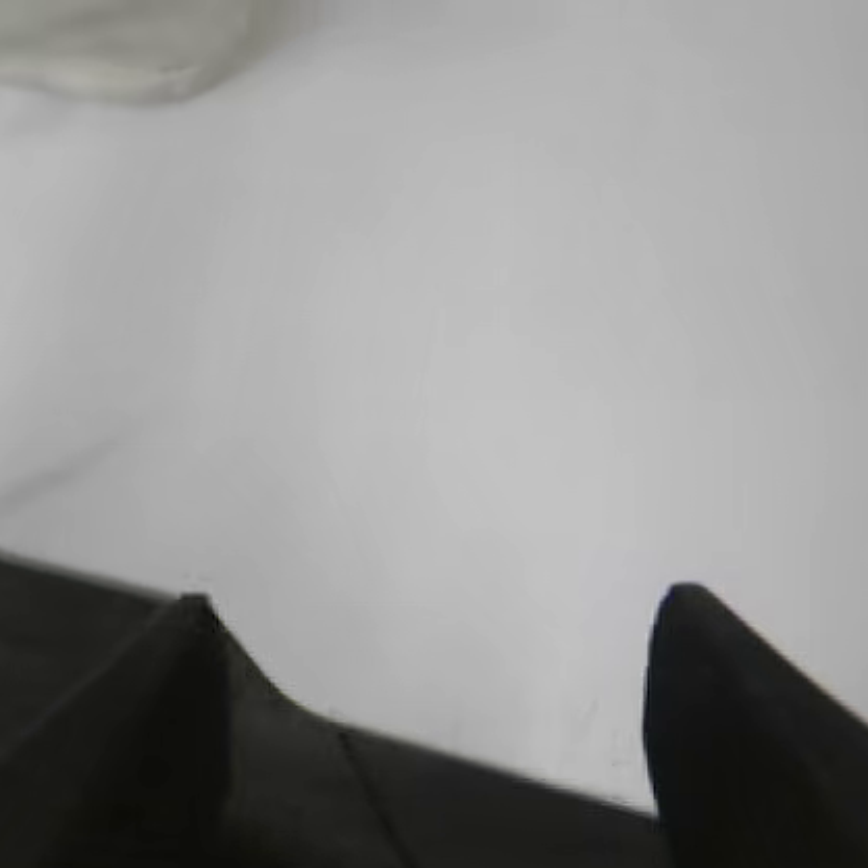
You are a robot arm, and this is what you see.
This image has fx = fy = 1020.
Query: Tell me the sideways distance I'd have to cover to line up with the bag @ x=53, y=46. Measure in centimeters.
Result: left by 13.5cm
Query: vertical distance from gripper axis to the bag @ x=53, y=46 (gripper frame)? Measure in centimeters.
Result: up by 5.6cm
Query: depth of the bag @ x=53, y=46
Measure in centimeters.
Result: ~37.5cm
